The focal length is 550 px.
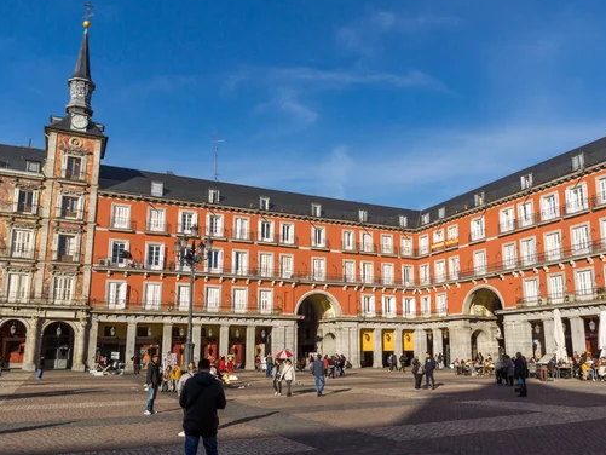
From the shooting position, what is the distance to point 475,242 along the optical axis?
158 ft

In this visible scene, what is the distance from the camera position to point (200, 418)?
7145 millimetres

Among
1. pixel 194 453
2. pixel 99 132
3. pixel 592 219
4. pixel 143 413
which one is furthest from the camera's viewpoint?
pixel 99 132

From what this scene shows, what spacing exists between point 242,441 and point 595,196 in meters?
35.1

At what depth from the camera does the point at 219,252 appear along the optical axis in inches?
1894

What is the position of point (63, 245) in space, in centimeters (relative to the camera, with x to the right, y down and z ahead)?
(-1874, 138, 4350)

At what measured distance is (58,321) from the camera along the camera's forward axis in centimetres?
4200

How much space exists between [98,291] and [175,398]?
26.1 metres

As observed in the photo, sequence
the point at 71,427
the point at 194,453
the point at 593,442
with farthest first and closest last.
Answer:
the point at 71,427, the point at 593,442, the point at 194,453

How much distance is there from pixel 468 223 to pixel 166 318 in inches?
1090

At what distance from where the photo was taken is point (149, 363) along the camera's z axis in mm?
14897

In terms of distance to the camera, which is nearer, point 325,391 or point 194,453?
point 194,453

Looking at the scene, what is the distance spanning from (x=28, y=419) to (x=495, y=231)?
131ft

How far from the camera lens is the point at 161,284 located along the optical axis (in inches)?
1800

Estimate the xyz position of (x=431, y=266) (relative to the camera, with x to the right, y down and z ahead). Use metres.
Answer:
(12.81, 3.93, 54.39)

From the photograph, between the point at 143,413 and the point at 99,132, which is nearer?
the point at 143,413

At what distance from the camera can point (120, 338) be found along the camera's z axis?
147 ft

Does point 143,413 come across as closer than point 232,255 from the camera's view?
Yes

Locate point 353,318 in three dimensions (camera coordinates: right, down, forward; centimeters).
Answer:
(478, 858, 5137)

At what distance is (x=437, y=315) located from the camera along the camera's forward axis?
52.1m

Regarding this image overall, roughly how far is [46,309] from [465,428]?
3728 centimetres

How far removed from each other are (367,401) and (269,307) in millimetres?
30741

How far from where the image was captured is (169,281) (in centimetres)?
4604
